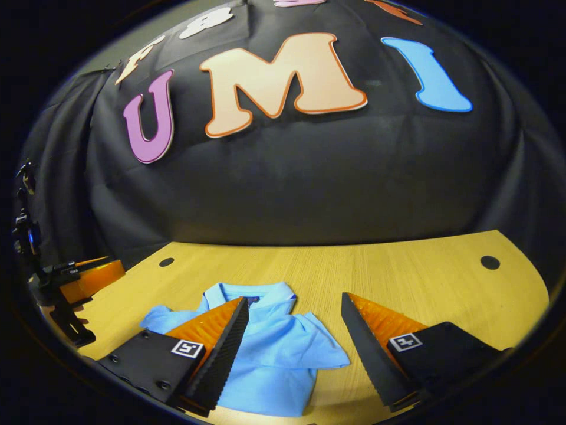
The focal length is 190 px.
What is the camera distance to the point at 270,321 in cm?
23.0

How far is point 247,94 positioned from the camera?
0.34 m

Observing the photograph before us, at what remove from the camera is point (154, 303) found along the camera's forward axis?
295 mm

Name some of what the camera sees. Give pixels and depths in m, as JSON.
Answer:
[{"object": "table", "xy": [417, 277], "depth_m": 0.259}, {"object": "blue shirt", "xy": [275, 354], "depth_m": 0.176}]

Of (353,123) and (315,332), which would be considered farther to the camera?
(353,123)

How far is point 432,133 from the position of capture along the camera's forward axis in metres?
0.28

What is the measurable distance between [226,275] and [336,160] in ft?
1.21

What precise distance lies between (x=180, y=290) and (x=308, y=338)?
11.78 inches

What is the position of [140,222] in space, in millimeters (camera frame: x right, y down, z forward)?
(-538, 38, 557)

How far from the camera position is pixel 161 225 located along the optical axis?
0.54 metres

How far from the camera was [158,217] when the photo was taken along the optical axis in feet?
1.72

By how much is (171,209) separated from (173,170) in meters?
0.14

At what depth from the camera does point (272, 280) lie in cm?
35.2

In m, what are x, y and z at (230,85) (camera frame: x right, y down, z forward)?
(-0.126, -0.334, 0.330)

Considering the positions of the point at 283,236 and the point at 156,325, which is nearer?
the point at 156,325

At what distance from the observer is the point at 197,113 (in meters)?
0.37

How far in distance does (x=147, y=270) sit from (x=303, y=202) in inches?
19.65
